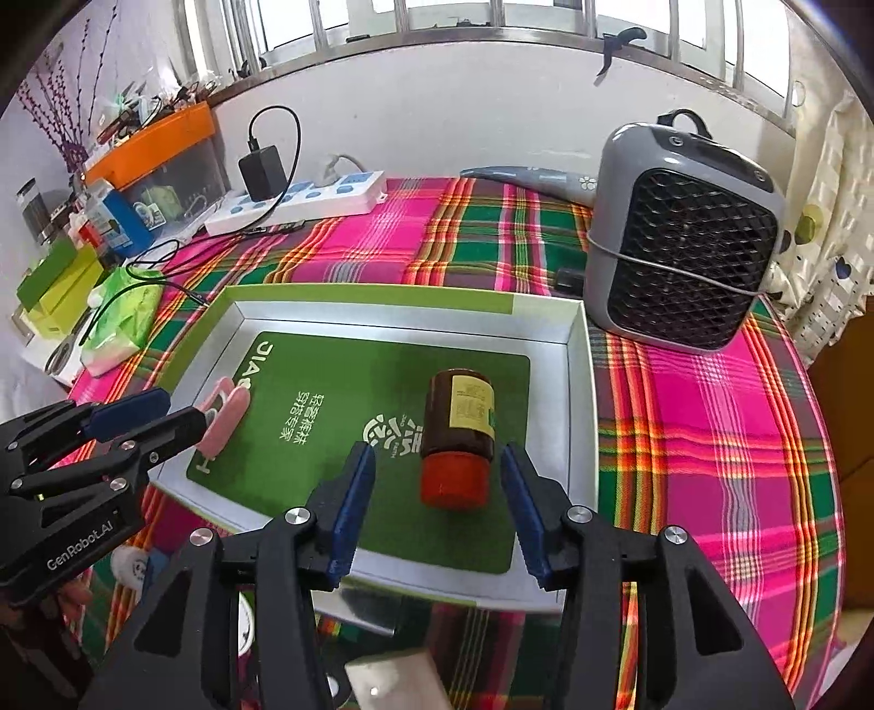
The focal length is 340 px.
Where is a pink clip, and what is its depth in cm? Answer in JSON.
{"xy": [223, 420], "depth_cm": 16.3}
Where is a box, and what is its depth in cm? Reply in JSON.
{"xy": [471, 324], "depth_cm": 19.1}
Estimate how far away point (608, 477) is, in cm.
14.0
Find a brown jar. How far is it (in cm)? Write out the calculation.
Position in the image: (456, 449)
Opposite edges: (423, 435), (494, 443)
Size in the image = √((494 − 423)² + (443 − 435)²) = 71 px
Actual size ≈ 2.8 cm
Distance = focal length × actual size / size in the image = 340 × 2.8 / 71 = 13.4 cm
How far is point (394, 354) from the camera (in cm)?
19.5
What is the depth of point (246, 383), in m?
0.19
